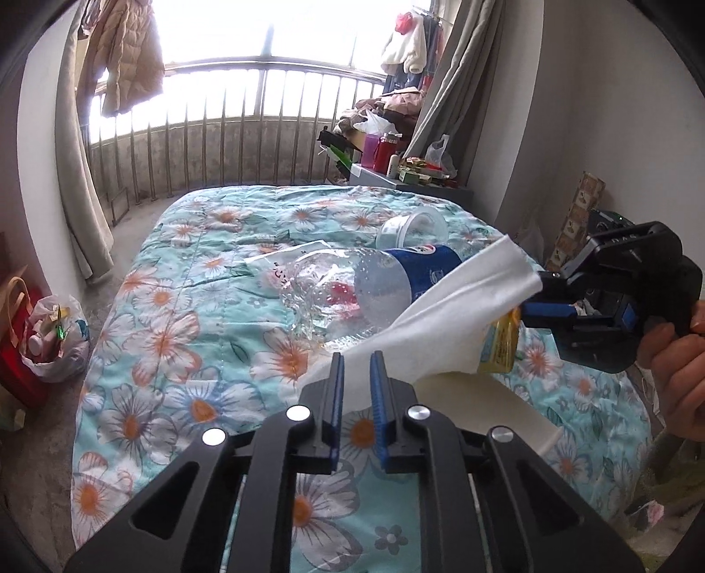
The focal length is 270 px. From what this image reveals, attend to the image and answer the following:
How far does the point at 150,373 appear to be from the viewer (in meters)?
0.14

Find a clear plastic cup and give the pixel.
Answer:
[412,228]

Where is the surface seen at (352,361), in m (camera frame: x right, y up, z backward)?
(0.000, -0.032, -0.134)

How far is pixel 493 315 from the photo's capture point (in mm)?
115

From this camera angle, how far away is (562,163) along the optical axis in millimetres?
1244

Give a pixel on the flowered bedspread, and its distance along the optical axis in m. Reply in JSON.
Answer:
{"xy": [185, 317], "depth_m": 0.193}

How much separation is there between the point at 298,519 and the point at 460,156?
1717 millimetres

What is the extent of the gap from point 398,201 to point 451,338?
0.39 metres

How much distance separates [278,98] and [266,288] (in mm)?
2127

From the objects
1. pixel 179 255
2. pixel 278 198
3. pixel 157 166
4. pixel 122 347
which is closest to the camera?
pixel 122 347

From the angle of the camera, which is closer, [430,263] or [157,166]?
[430,263]

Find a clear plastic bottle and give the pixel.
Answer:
[352, 291]

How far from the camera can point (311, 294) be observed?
0.24 metres

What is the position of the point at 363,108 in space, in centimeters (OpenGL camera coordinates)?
(6.8, 122.0, -144.7)

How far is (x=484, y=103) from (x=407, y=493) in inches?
67.98

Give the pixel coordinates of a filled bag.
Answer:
(54, 335)

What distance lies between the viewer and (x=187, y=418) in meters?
0.13

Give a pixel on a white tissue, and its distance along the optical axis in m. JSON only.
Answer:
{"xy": [440, 317], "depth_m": 0.129}

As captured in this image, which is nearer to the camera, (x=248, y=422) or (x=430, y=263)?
(x=248, y=422)

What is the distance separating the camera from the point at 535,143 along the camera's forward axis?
1.06m

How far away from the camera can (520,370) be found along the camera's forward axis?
20.7cm

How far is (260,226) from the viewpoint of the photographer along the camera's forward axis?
32.9cm
